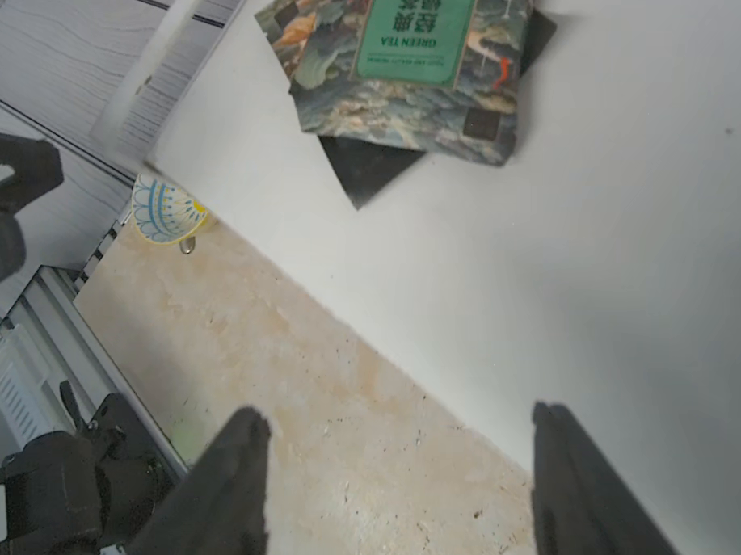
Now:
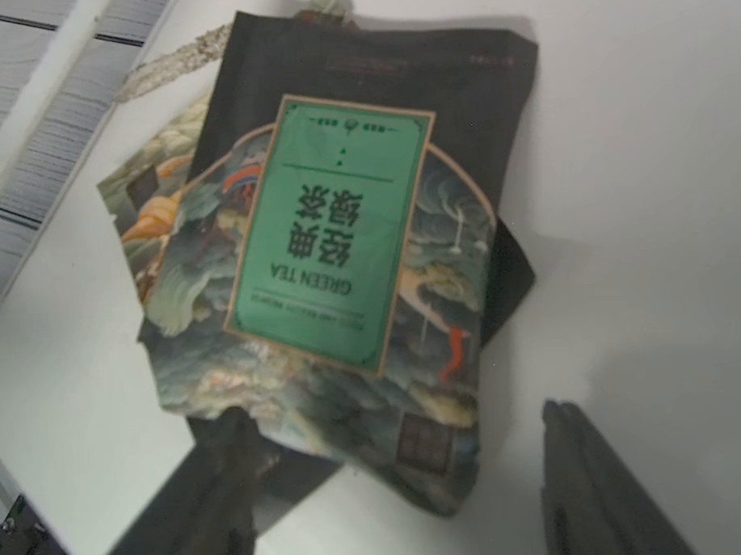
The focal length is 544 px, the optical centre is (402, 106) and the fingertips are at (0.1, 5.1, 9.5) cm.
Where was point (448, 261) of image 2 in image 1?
[501, 22]
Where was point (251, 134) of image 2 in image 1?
out of view
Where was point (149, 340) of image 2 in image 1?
[295, 93]
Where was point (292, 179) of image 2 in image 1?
out of view
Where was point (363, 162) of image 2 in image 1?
out of view
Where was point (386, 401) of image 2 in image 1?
[457, 103]
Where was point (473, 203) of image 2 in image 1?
out of view
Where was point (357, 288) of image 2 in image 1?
[440, 42]
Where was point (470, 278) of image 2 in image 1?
[515, 31]
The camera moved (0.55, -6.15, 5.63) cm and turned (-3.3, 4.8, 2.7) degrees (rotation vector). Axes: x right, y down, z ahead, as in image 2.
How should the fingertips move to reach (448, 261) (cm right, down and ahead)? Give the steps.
Match in image 1: (501, 22)
Lens distortion: small
Corrected for the turn = (501, 22) rotated by (3.3, -4.8, -2.7) degrees = (451, -13)
Parallax in y = -13 - 261 = -274 px
Pixels from centre = -13 - 106 = -119 px
Depth = (focal length × move down - pixels from centre × move ahead) / parallax = (544 × (-6.15) - (-119) × 5.63) / (-274) = (-3345.6 - (-669.97)) / (-274) = -2675.63 / (-274) = 9.8 cm
Right of the camera ≈ 0.8 cm
Down from the camera ≈ 2.6 cm
Offset = (right, down, depth) - fingertips = (0.8, 2.6, 9.8) - (0.1, 5.1, 9.5) = (0.7, -2.5, 0.3) cm
Between the fingers? no
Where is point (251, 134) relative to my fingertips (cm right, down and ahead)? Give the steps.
Match in image 1: out of view, so can't triangulate
Depth by eye ≈ 13.1 cm
Right of the camera = (x - centre x) × depth / focal length = (251 - 402) × 13.1 / 544 = -3.6 cm
Down from the camera = (y - centre y) × depth / focal length = (134 - 106) × 13.1 / 544 = 0.7 cm
Offset = (right, down, depth) - fingertips = (-3.6, 0.7, 13.1) - (0.1, 5.1, 9.5) = (-3.7, -4.4, 3.6) cm
Between the fingers? no
